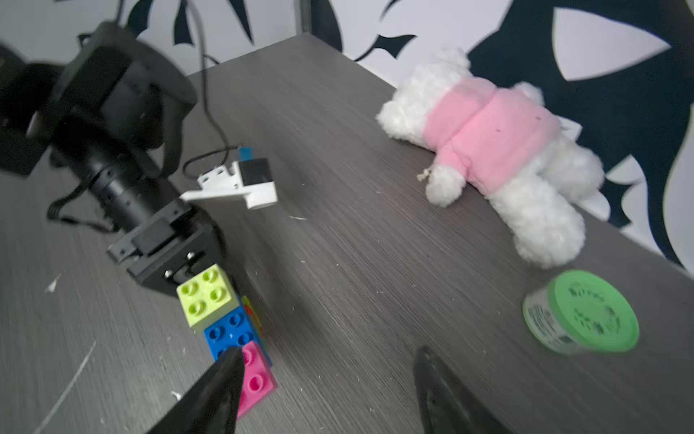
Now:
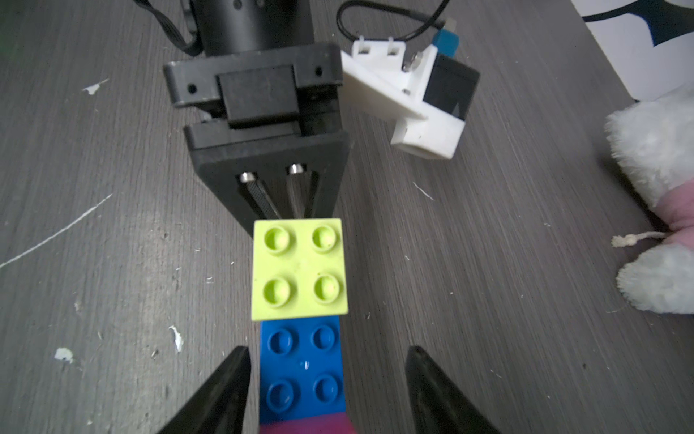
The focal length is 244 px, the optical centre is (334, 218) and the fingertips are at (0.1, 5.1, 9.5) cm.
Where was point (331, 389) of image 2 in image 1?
[248, 338]
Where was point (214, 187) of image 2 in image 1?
[155, 287]
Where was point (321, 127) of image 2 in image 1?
[196, 228]
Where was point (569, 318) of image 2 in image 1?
[409, 236]
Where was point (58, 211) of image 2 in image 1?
[62, 374]
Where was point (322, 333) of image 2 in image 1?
[234, 318]
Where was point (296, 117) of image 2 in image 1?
[177, 234]
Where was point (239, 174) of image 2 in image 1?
[163, 274]
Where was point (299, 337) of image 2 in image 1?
[224, 326]
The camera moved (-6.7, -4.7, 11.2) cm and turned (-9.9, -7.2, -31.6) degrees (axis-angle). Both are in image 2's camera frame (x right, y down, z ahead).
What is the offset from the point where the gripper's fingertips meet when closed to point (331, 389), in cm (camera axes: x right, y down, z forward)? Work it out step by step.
Same point in image 1: (248, 338)
Lens distortion: small
Without the rotation = (248, 338) rotated by (9.9, 7.2, 31.6) degrees = (249, 239)
Parallax in y = 239 − 389 = -150 px
Pixels from centre = 239 − 218 = 21 px
Depth = (focal length × move down − pixels from centre × move ahead) / parallax = (244 × (-4.7) − 21 × 11.2) / (-150) = (-1146.8 − 235.2) / (-150) = -1382 / (-150) = 9.2 cm
Right of the camera ≈ -0.1 cm
Down from the camera ≈ 6.0 cm
From the fingertips = (right, down, depth) − fingertips = (-0.1, 6.0, 9.2) − (0.1, 5.1, 9.5) = (-0.2, 0.9, -0.3) cm
Between the fingers? yes
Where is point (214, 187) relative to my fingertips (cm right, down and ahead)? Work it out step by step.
Same point in image 1: (155, 287)
Lens distortion: small, but non-square pixels can throw off triangulation
Depth by eye ≈ 10.6 cm
Right of the camera = (x − centre x) × depth / focal length = (214 − 334) × 10.6 / 244 = -5.2 cm
Down from the camera = (y − centre y) × depth / focal length = (187 − 218) × 10.6 / 244 = -1.3 cm
From the fingertips = (right, down, depth) − fingertips = (-5.2, -1.3, 10.6) − (0.1, 5.1, 9.5) = (-5.3, -6.4, 1.1) cm
Between the fingers? no
